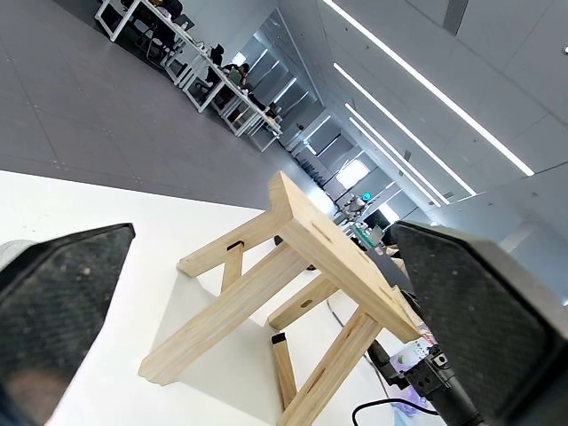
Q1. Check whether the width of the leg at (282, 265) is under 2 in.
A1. Yes.

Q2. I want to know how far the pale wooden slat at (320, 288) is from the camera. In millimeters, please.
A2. It's about 430 mm away.

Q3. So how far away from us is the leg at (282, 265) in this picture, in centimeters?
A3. 24.0 cm from the camera.

